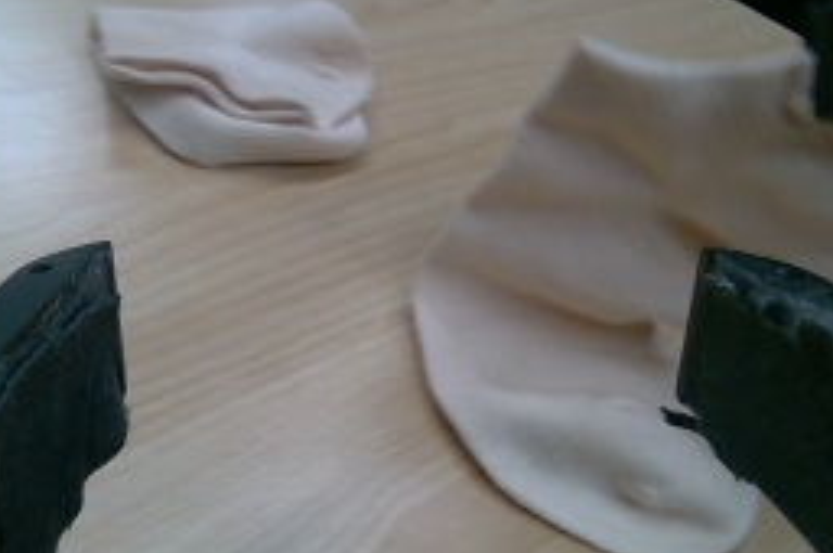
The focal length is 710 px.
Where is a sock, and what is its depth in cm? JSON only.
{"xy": [675, 157], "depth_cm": 16.4}
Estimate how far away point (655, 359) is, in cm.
20.1
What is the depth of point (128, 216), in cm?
20.6
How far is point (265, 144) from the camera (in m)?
0.227
